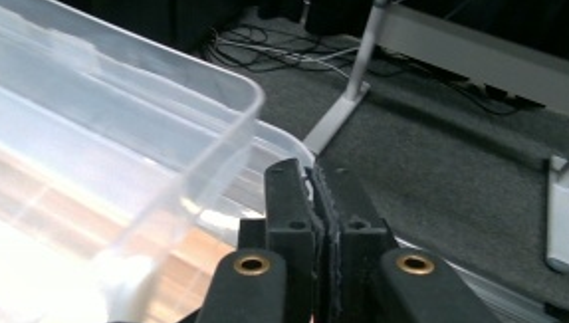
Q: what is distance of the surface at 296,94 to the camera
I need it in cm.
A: Roughly 158.7 cm.
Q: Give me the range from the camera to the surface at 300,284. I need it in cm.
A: About 8.1 cm from the camera.
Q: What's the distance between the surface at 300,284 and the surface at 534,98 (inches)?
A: roughly 58.0 in
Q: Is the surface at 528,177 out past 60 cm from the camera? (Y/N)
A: Y.
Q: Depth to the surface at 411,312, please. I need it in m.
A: The depth is 0.062 m.
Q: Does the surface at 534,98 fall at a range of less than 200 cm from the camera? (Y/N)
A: Y.
